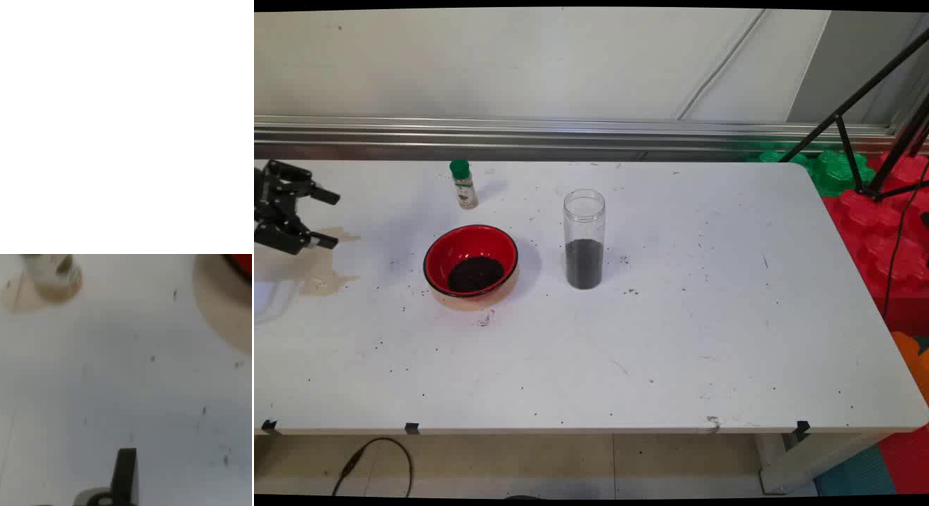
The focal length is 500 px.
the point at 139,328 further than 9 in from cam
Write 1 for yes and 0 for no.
1
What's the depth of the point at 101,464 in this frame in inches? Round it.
approx. 14 in
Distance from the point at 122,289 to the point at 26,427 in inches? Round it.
approx. 5 in
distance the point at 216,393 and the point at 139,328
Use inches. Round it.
approx. 3 in
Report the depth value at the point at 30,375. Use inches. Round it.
approx. 15 in
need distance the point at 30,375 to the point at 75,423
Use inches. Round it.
approx. 2 in
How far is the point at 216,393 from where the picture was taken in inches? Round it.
approx. 14 in
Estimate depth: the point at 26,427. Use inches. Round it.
approx. 15 in
